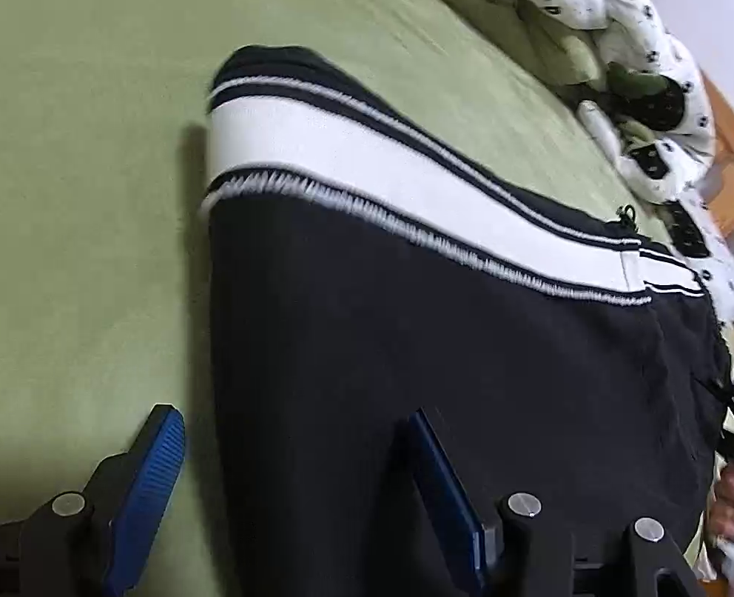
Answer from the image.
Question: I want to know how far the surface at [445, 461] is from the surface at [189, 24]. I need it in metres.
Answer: 0.217

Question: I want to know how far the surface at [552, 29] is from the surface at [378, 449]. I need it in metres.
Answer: 0.735

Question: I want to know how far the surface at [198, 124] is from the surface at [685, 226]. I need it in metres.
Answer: 1.068

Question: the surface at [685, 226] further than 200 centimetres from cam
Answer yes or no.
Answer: No

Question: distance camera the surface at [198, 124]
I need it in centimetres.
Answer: 15.2

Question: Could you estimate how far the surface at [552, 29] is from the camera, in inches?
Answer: 23.4

